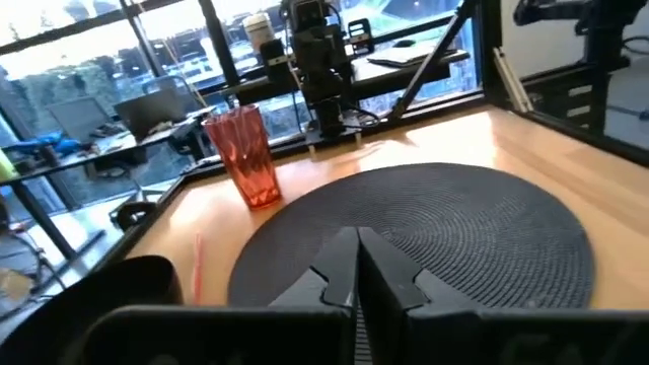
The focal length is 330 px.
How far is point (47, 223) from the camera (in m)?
2.53
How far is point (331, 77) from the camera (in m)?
0.68
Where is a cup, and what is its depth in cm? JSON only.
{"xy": [235, 128], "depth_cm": 50.4}
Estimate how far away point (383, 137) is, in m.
0.71
